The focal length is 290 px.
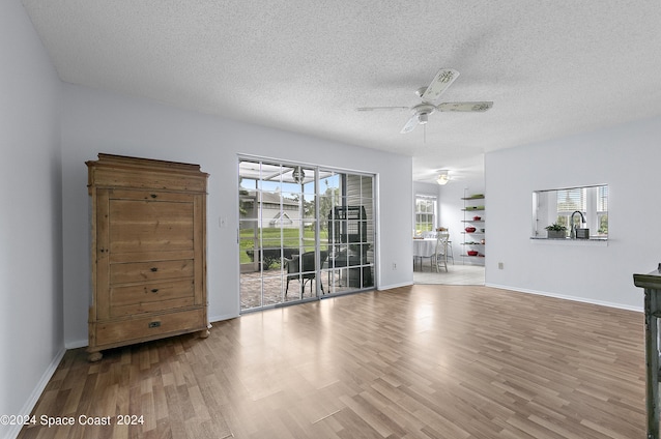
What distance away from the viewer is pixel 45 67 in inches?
89.6

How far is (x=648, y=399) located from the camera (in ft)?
4.66

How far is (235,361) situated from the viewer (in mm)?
2447

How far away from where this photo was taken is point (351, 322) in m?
3.41

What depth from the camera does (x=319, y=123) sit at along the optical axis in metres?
3.88

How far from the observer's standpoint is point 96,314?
7.97 feet

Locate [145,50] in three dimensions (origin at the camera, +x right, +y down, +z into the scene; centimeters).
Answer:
(-146, -133, 228)

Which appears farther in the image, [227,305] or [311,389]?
[227,305]

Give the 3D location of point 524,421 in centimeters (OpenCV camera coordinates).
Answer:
(111, 116, 165)

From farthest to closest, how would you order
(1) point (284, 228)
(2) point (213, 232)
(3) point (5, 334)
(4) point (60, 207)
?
(1) point (284, 228) → (2) point (213, 232) → (4) point (60, 207) → (3) point (5, 334)

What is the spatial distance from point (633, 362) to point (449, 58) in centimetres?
291

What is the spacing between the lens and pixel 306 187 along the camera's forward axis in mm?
4453

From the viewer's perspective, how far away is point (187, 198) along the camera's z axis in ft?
9.52

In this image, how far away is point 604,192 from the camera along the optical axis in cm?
431

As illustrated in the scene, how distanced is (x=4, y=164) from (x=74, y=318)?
6.00ft

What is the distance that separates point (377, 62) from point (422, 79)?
1.77 feet

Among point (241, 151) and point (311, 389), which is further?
point (241, 151)

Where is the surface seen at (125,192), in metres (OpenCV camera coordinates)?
(-1.83, -0.25, 2.59)

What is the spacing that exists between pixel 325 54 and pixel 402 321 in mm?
2902

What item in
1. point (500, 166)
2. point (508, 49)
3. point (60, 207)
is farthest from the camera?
point (500, 166)

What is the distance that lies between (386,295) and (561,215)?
11.0ft

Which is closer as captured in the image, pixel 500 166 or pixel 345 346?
pixel 345 346

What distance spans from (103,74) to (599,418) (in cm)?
450
